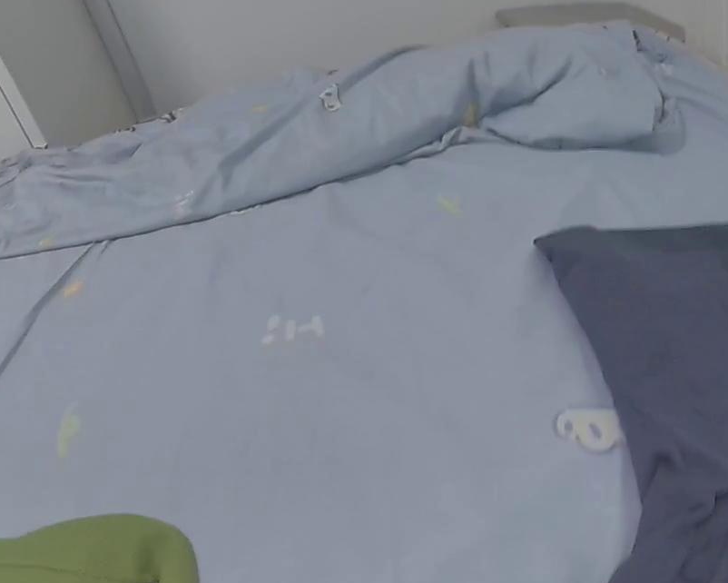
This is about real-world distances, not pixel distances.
The estimated distance from the point at x=551, y=80 to the point at x=341, y=520 is 22 inches.
From the camera's viewpoint, the closer of the point at x=341, y=520 and the point at x=78, y=77 is the point at x=341, y=520.
The estimated depth of the point at x=128, y=304 from the camera is 17 inches.
The depth of the point at x=221, y=301 is 17 inches.
The z-distance from the camera to the point at x=13, y=4 is 37 inches.
Relative to the camera, the point at x=551, y=80 sits at a depth of 23 inches.
In this image, the depth of the point at x=576, y=490 is roughly 10 inches.
